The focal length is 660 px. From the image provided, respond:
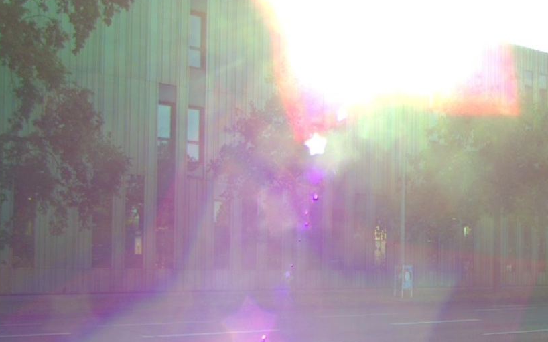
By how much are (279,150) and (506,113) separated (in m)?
9.16

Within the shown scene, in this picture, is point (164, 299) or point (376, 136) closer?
point (164, 299)

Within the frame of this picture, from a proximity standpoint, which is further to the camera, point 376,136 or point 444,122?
point 376,136

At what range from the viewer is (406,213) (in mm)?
27249

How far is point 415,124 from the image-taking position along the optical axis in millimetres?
34870

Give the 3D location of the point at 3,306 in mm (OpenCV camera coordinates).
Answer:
(-7017, 3407, 17130)

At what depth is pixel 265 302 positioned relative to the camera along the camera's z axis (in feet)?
66.4

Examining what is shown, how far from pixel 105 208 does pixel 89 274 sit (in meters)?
2.60

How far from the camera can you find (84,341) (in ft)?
35.2

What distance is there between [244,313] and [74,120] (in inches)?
249

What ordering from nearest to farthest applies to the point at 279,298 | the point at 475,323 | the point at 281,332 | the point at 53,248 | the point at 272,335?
the point at 272,335 → the point at 281,332 → the point at 475,323 → the point at 279,298 → the point at 53,248

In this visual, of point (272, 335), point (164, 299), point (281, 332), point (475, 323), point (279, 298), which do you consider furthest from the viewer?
point (279, 298)

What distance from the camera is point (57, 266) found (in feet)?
82.9

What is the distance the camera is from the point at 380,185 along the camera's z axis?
33.3 m

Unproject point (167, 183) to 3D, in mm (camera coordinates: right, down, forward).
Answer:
(-4430, 536, 27742)

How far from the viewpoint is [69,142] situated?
16.6 m

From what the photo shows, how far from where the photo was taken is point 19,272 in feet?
80.6

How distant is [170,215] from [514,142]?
47.0ft

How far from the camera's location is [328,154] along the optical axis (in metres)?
21.6

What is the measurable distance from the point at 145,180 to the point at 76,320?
12.6 meters

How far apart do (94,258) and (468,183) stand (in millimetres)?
15139

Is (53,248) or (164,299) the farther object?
(53,248)

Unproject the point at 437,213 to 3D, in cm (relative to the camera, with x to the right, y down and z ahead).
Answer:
(644, 162, 2583)
